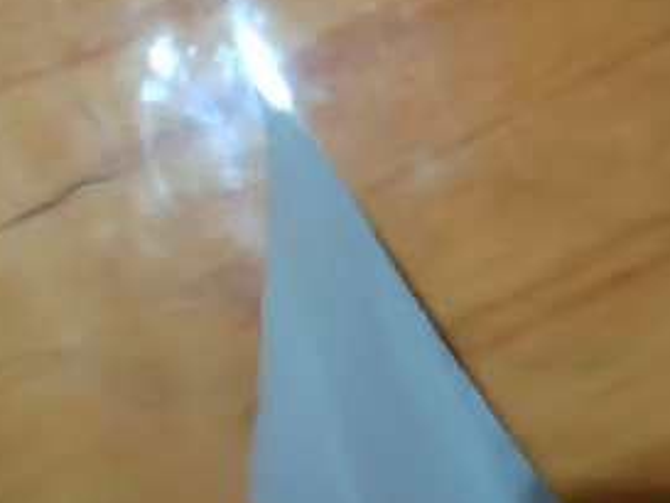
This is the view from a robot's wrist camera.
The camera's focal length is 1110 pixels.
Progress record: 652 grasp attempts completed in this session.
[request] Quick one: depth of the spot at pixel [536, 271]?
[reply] about 20.9 inches
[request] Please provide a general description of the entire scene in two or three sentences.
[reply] The photograph shows a slightly blurred close view of a brown wooden surface with visible grain and dark lines. A smooth, grey-blue, wedge-shaped object extends upward from the bottom edge and narrows to a point. Bright white glare appears around its tip and to the left of it.
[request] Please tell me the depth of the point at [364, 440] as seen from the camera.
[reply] about 20.8 inches
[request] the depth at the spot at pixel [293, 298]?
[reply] about 21.1 inches
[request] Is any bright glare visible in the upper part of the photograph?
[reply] Yes, bright glare is visible in the upper part of the photograph.
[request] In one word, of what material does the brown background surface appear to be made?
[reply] Wood
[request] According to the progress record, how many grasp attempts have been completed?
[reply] 652 grasp attempts
